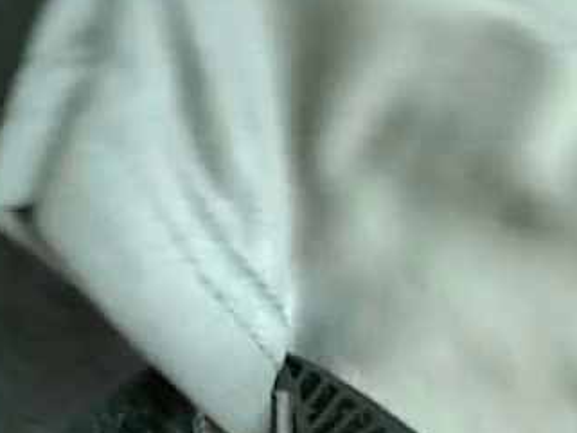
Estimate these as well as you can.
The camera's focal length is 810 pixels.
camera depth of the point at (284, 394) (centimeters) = 11.7
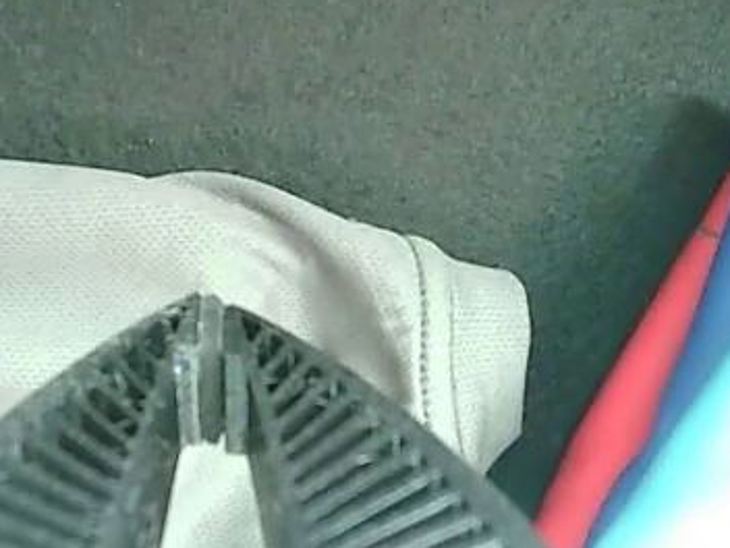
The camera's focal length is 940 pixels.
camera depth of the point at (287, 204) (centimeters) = 20.1
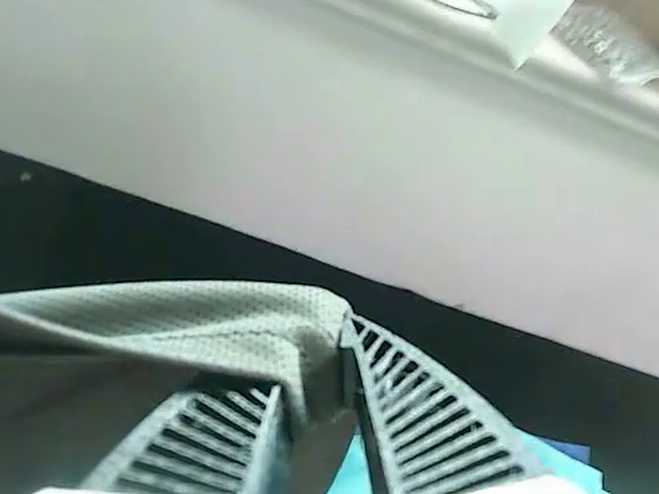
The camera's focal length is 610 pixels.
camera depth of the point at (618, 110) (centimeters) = 36.1
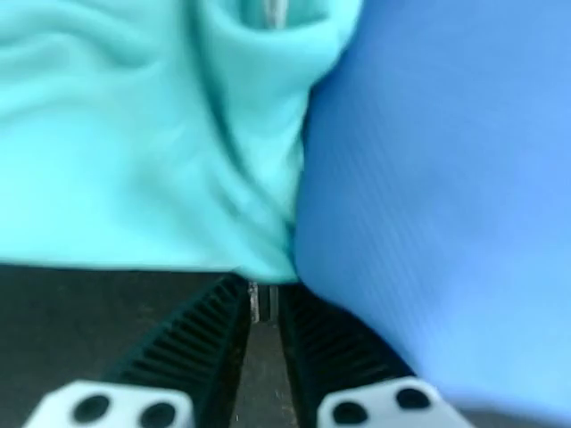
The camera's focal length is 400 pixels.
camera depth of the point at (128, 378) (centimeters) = 8.2
